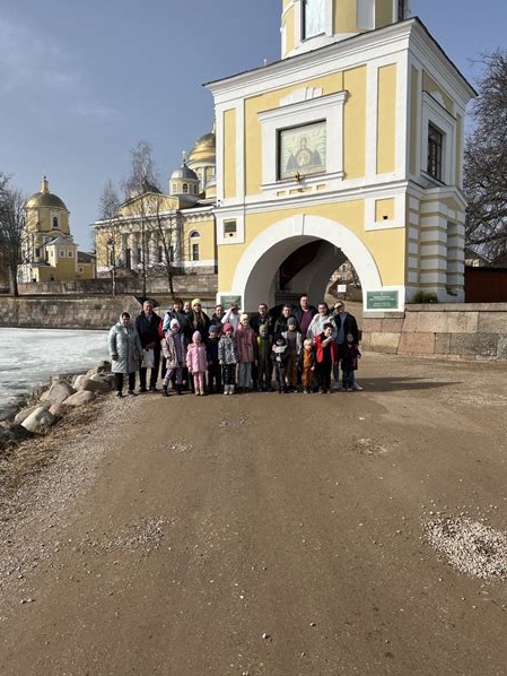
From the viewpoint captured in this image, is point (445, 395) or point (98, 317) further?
point (98, 317)

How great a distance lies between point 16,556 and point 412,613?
258 cm

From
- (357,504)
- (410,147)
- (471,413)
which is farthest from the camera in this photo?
(410,147)

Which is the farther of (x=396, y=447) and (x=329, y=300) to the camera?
(x=329, y=300)

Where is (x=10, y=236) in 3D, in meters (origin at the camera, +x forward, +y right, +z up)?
(47.42, -23.49, 9.78)

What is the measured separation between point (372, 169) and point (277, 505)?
452 inches

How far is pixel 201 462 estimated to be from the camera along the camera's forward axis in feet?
16.6

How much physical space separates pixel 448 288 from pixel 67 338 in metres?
18.9

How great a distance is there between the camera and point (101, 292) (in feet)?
142

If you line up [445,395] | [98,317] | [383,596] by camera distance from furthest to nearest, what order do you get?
[98,317]
[445,395]
[383,596]

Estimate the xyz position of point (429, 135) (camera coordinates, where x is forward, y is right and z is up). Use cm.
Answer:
(1434, 515, 593)

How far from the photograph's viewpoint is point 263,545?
3.39 meters

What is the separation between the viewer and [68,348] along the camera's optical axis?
2032 centimetres

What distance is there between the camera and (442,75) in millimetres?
14418

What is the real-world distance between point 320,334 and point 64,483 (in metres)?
4.81

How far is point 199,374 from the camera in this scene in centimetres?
845

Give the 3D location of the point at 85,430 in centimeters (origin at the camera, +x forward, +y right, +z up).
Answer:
(660, -227, -124)

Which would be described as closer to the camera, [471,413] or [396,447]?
[396,447]

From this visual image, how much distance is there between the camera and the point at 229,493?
4.26 m

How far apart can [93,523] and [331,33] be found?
1578 centimetres

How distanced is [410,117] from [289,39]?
596cm

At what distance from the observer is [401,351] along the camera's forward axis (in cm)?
1308

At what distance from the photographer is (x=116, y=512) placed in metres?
3.97
